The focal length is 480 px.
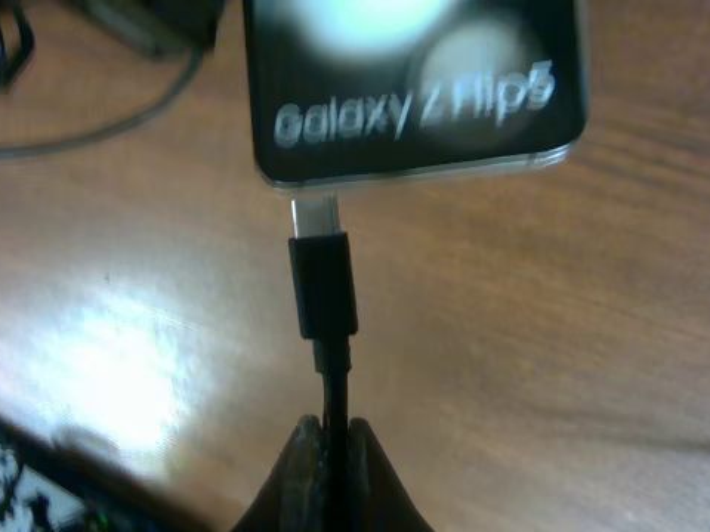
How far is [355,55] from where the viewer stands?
0.103 meters

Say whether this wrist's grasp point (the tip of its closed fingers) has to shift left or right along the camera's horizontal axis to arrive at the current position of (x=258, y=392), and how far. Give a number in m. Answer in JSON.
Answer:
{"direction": "left", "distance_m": 0.065}

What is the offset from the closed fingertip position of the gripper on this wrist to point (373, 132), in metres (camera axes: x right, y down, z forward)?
(0.007, -0.063, 0.007)

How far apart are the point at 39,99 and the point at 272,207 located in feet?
0.778

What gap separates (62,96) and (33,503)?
0.321 metres

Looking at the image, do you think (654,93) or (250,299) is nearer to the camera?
(654,93)

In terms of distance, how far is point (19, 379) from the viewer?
404 millimetres

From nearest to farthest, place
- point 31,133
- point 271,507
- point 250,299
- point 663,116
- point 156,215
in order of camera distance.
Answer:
1. point 271,507
2. point 663,116
3. point 250,299
4. point 156,215
5. point 31,133

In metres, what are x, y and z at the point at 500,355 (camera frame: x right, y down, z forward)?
(0.086, 0.053, 0.285)

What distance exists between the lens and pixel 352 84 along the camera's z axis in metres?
0.103

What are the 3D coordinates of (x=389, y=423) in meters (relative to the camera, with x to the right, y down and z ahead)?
(0.022, 0.100, 0.307)

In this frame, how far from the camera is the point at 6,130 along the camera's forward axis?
401 mm

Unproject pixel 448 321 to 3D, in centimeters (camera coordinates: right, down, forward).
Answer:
(5.7, 3.4, 29.3)

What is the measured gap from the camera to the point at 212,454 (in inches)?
13.68

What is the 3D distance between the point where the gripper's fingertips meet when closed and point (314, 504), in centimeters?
3.2

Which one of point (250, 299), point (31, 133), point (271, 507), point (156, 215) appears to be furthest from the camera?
point (31, 133)

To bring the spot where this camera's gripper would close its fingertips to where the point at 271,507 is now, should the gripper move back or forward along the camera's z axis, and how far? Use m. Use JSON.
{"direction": "back", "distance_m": 0.035}

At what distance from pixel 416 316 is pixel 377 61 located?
21.4 centimetres

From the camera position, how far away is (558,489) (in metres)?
0.278

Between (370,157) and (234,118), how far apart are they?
0.260 meters

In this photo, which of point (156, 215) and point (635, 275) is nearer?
point (635, 275)

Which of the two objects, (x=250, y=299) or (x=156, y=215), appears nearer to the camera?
(x=250, y=299)

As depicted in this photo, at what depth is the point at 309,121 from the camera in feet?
0.345

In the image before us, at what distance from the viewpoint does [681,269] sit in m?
0.256

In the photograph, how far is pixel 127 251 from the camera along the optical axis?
36.5cm

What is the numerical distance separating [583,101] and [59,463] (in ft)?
1.520

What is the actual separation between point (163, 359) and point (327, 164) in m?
0.304
